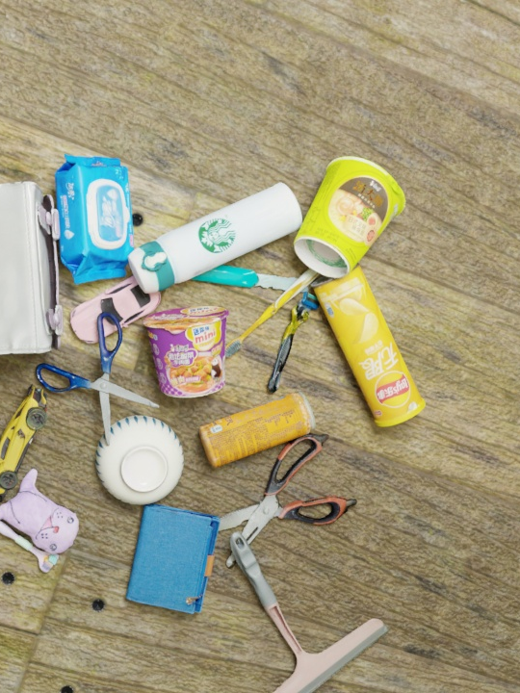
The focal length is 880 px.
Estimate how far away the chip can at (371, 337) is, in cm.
116.9
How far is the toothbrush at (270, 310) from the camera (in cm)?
116.8
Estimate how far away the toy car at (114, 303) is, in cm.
113.5
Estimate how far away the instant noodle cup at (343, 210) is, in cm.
111.2
